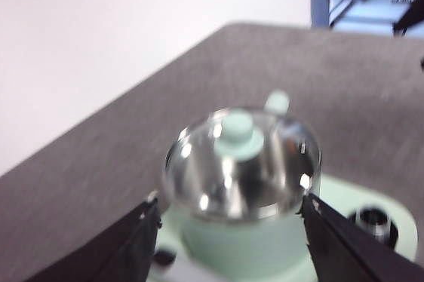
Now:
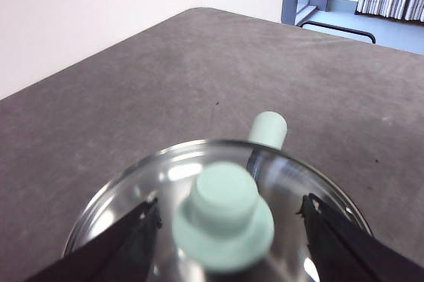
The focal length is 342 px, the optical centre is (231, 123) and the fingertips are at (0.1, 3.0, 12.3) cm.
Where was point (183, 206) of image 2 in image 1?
[219, 136]
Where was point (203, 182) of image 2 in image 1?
[227, 122]
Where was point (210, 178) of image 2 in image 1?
[230, 120]
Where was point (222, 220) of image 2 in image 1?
[236, 136]
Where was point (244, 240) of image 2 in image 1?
[249, 146]
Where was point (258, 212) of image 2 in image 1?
[255, 132]
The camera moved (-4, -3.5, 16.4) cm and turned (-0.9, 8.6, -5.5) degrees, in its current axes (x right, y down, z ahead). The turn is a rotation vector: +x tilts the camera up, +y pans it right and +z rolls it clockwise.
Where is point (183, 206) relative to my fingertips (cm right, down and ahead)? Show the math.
In image 1: (219, 136)
Lens distortion: small
With the camera's turn undone = (219, 136) rotated by (0.9, -8.6, 5.5) degrees = (166, 127)
Disparity in y = 127 − 206 = -79 px
Pixels from centre = 127 − 123 = 4 px
Depth = (focal length × move down − pixels from centre × move ahead) / disparity = (342 × (-3.5) − 4 × 16.4) / (-79) = (-1197 − 65.6) / (-79) = -1262.6 / (-79) = 16.0 cm
Right of the camera = (x − centre x) × depth / focal length = (183 − 231) × 16.0 / 342 = -2.2 cm
Down from the camera = (y − centre y) × depth / focal length = (206 − 123) × 16.0 / 342 = 3.9 cm
Offset = (right, down, depth) − fingertips = (-2.2, 3.9, 16.0) − (0.1, 3.0, 12.3) = (-2.3, 0.9, 3.7) cm
Between the fingers? no
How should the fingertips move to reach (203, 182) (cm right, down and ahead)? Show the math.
In image 1: (227, 122)
Lens distortion: small
With the camera's turn undone = (227, 122) rotated by (0.9, -8.6, 5.5) degrees = (176, 114)
Disparity in y = 114 − 182 = -68 px
Pixels from centre = 114 − 123 = -9 px
Depth = (focal length × move down − pixels from centre × move ahead) / disparity = (342 × (-3.5) − (-9) × 16.4) / (-68) = (-1197 − (-147.6)) / (-68) = -1049.4 / (-68) = 15.4 cm
Right of the camera = (x − centre x) × depth / focal length = (203 − 231) × 15.4 / 342 = -1.3 cm
Down from the camera = (y − centre y) × depth / focal length = (182 − 123) × 15.4 / 342 = 2.7 cm
Offset = (right, down, depth) − fingertips = (-1.3, 2.7, 15.4) − (0.1, 3.0, 12.3) = (-1.4, -0.3, 3.1) cm
Between the fingers? no
